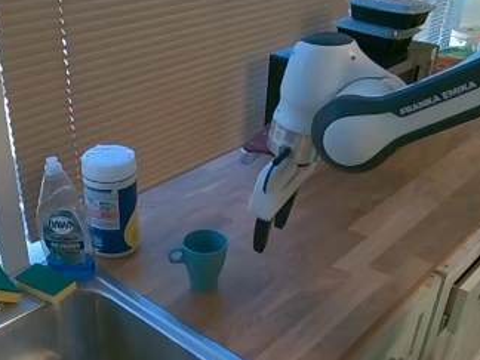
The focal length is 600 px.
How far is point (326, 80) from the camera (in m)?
0.80
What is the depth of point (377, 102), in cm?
70.3
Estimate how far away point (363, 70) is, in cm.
78.8
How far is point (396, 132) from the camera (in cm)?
70.2
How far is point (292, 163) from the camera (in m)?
0.87
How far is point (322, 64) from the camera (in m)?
0.79
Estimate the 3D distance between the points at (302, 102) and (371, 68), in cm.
9.6
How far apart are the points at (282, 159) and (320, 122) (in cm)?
11.8
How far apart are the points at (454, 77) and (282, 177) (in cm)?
26.1
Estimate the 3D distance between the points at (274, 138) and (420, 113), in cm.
23.2
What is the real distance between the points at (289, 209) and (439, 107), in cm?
36.9
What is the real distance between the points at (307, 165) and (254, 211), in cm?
10.9
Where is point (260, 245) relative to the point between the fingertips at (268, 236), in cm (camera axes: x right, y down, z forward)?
-2.3, 1.3, -4.5
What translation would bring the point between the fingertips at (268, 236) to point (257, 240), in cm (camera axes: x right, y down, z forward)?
-2.8, 0.6, -4.7
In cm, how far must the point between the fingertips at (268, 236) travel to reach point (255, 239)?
5.6
